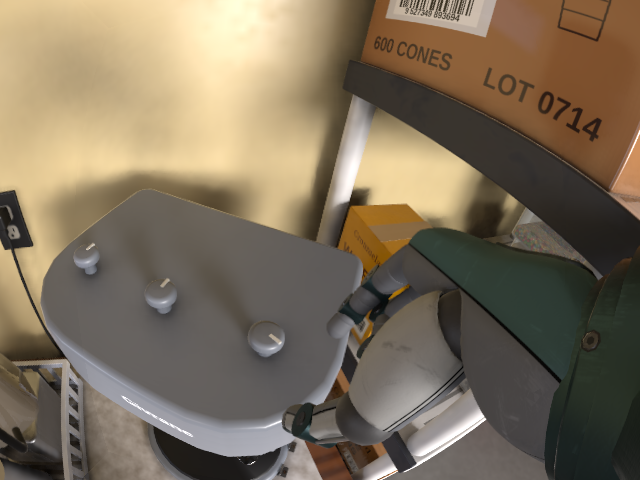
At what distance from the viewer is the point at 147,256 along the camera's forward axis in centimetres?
26.9

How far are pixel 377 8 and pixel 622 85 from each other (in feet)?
1.151

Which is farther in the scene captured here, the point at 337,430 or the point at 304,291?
the point at 304,291

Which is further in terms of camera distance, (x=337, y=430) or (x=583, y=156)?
(x=583, y=156)

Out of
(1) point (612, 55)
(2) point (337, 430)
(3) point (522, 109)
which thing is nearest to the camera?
(2) point (337, 430)

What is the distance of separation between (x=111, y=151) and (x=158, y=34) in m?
0.184

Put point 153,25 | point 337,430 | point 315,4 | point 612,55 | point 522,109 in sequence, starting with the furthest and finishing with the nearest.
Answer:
point 315,4
point 153,25
point 522,109
point 612,55
point 337,430

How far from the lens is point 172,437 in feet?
1.571

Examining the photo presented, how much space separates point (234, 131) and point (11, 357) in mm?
824

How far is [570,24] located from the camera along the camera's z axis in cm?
15.2

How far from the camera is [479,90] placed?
0.839ft

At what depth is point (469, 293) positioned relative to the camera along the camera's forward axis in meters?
0.073

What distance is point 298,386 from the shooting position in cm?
20.5

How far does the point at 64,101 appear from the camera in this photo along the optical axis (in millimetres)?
302

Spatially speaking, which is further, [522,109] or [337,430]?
[522,109]

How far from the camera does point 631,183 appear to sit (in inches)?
7.49

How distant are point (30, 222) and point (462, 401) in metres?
0.695

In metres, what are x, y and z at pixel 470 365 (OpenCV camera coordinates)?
(0.036, 0.030, 0.065)

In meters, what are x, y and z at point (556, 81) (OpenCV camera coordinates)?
(0.194, -0.130, 0.182)

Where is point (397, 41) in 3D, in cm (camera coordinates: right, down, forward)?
(10.1, -26.0, 34.4)

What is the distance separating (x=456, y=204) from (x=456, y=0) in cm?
63.4

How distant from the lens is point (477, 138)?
0.836 feet

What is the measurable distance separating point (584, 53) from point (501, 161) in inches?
4.92
